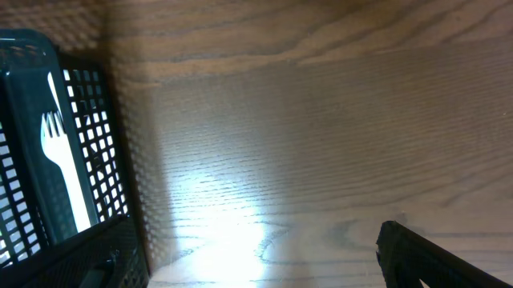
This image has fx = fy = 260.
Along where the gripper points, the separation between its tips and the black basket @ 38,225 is 142 mm.
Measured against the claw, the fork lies left.
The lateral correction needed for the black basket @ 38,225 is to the left.
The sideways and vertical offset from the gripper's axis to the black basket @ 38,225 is 234 mm to the left and 125 mm down.
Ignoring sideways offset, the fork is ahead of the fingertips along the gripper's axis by 166 mm.
